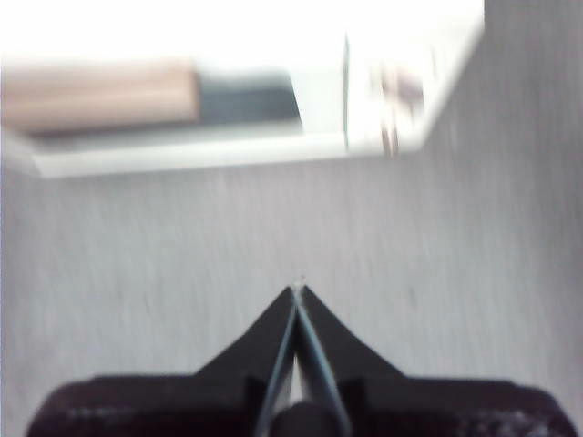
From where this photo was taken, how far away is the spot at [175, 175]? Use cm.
roughly 41.0 centimetres
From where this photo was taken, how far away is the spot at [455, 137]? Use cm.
roughly 38.8 centimetres
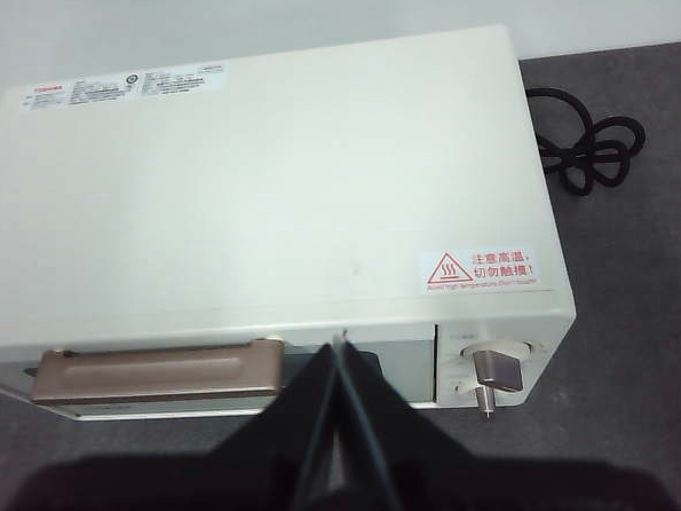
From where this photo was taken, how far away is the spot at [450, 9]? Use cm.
roughly 54.0 centimetres
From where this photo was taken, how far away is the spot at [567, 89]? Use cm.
roughly 56.2 centimetres
